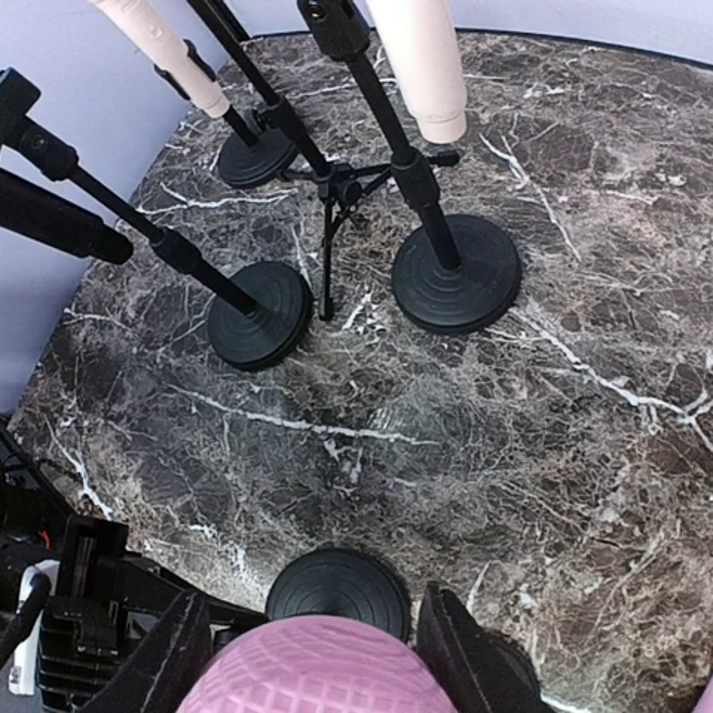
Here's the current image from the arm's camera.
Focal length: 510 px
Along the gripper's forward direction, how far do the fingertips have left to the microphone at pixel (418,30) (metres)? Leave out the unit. 0.149
